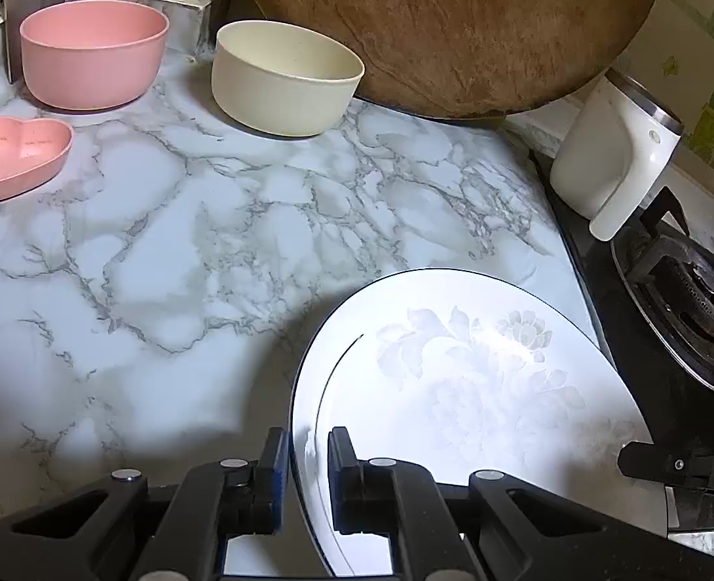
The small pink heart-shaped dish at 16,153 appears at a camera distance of 23.4 cm.
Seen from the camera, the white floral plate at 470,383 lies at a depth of 24.1 cm.
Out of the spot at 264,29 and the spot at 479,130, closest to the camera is the spot at 264,29.
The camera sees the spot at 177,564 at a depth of 5.9 cm.
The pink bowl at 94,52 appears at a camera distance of 24.9 cm.
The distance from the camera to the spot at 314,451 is 15.4 cm.
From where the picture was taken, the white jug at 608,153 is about 37.0 cm away.
